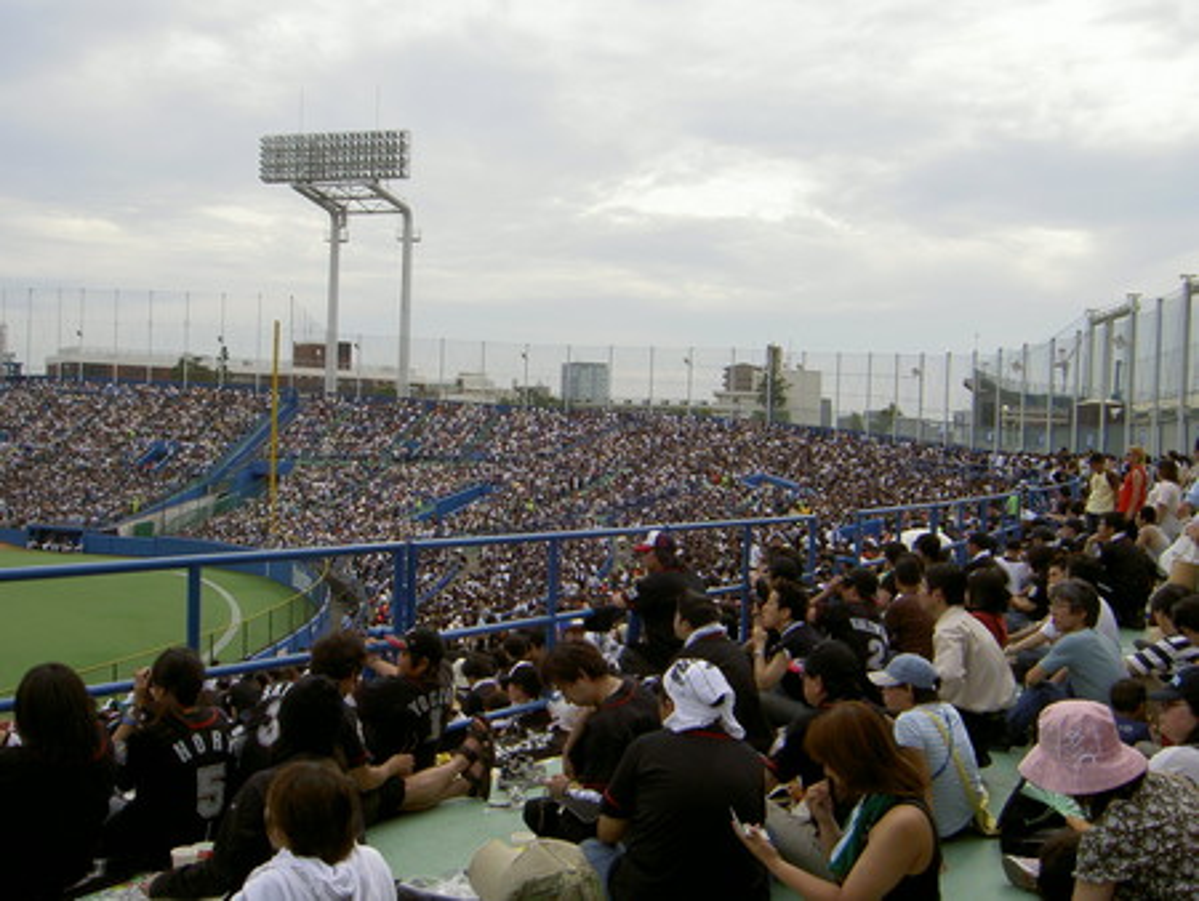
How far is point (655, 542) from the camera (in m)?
6.930
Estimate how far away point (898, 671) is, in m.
4.535
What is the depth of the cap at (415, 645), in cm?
520.0
